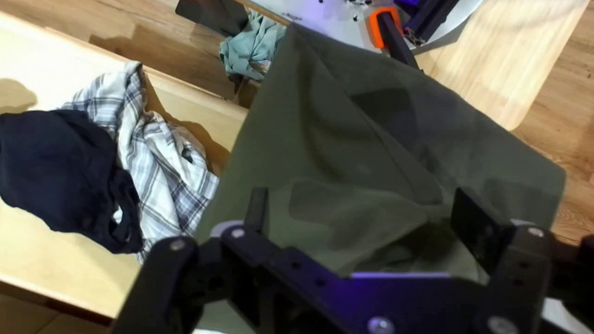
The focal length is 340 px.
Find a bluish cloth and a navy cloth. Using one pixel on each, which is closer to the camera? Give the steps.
Bluish cloth: pixel (248, 49), depth ≈ 87.0 cm
Navy cloth: pixel (65, 182), depth ≈ 57.6 cm
Depths: 57.6 < 87.0
Answer: navy cloth
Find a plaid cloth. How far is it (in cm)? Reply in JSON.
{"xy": [161, 156], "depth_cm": 57.1}
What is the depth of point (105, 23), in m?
1.035
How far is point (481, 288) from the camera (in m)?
0.090
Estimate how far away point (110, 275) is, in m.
0.679
